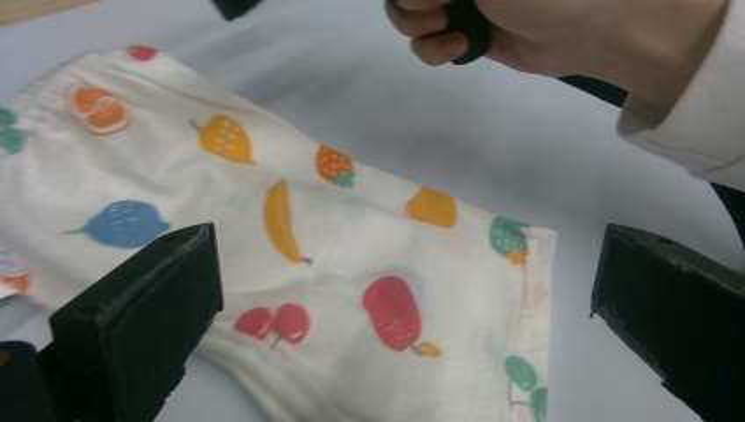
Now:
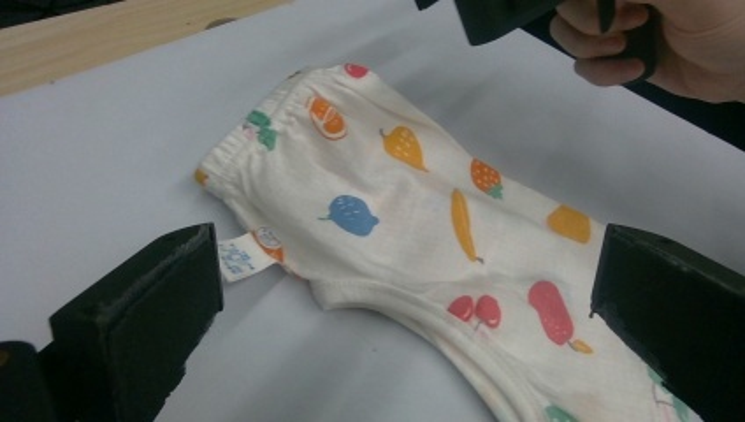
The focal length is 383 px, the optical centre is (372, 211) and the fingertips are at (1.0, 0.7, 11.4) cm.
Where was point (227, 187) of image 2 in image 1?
out of view
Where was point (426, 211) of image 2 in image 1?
[229, 210]
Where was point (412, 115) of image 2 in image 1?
[230, 102]
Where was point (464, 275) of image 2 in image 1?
[280, 281]
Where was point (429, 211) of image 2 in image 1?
[234, 210]
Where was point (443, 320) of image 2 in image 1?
[230, 342]
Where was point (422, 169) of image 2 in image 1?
[246, 162]
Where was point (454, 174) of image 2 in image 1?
[291, 165]
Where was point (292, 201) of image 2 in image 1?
[35, 214]
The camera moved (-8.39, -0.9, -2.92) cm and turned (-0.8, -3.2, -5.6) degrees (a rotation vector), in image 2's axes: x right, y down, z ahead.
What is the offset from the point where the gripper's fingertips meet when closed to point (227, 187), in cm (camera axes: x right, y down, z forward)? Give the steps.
In image 1: out of view, so can't triangulate
Depth by eye ~ 19.4 cm
Right of the camera = (x - centre x) * depth / focal length = (227 - 372) * 19.4 / 383 = -7.3 cm
Down from the camera = (y - centre y) * depth / focal length = (187 - 211) * 19.4 / 383 = -1.2 cm
Offset = (right, down, depth) - fingertips = (-7.3, -1.2, 19.4) - (1.0, 0.7, 11.4) = (-8.3, -1.9, 8.0) cm
Is that point where the fingertips would close? no
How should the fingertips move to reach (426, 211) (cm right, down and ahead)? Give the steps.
In image 1: (229, 210)
Lens distortion: small
With the camera's turn undone = (229, 210) rotated by (0.8, 3.2, 5.6) degrees = (254, 192)
Disparity in x = 254 - 426 = -172 px
Pixels from centre = 254 - 372 = -118 px
Depth = (focal length * move right - pixels from centre * move ahead) / disparity = (383 * (-8.39) - (-118) * (-2.92)) / (-172) = (-3213.37 - 344.56) / (-172) = -3557.93 / (-172) = 20.7 cm
Right of the camera = (x - centre x) * depth / focal length = (426 - 372) * 20.7 / 383 = 2.9 cm
Down from the camera = (y - centre y) * depth / focal length = (211 - 211) * 20.7 / 383 = 0.0 cm
Offset = (right, down, depth) - fingertips = (2.9, 0.0, 20.7) - (1.0, 0.7, 11.4) = (1.9, -0.7, 9.3) cm
Is that point where the fingertips would close? no
